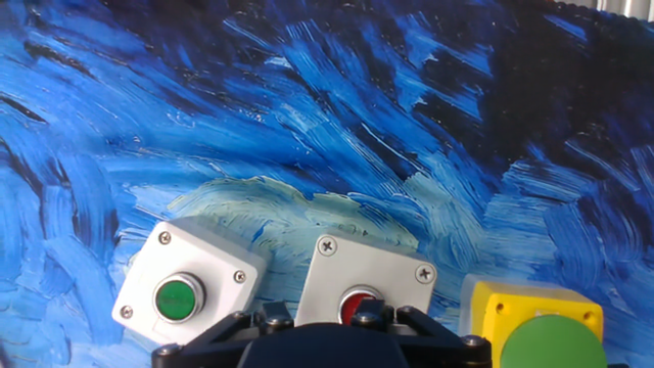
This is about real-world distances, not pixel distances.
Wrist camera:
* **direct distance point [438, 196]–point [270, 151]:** 13 centimetres
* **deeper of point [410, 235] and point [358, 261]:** point [410, 235]
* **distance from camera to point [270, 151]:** 35 centimetres
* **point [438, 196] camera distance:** 34 centimetres
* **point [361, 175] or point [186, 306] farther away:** point [361, 175]
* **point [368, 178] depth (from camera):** 34 centimetres
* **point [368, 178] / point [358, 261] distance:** 9 centimetres
